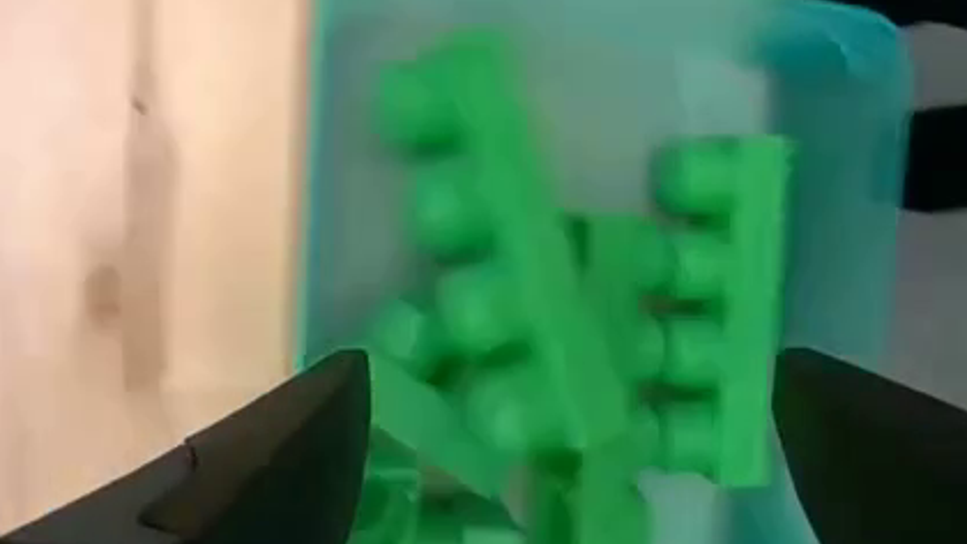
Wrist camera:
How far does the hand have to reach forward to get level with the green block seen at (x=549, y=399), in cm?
9.7 cm
